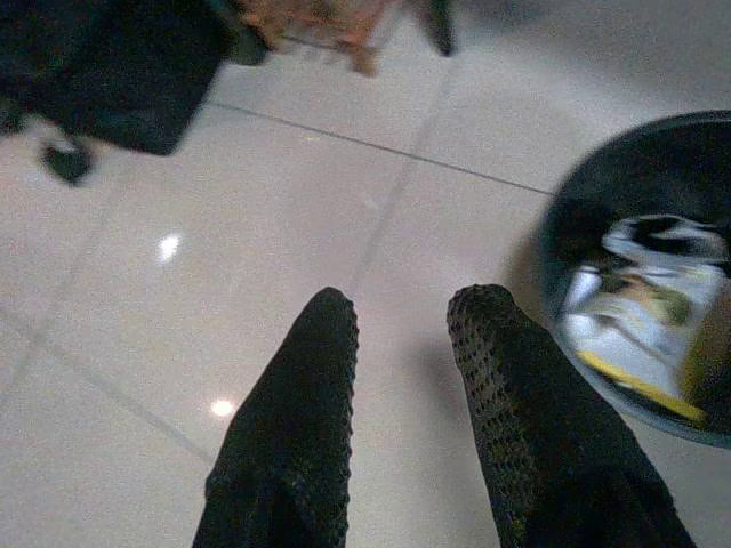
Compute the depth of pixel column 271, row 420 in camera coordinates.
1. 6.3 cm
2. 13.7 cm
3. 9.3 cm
1
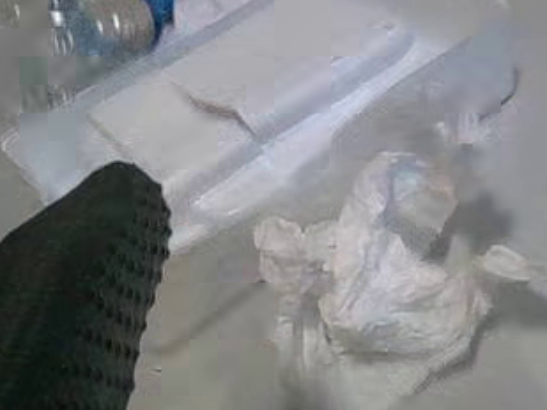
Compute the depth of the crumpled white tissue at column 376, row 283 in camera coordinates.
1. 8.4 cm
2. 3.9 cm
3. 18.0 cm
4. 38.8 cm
3
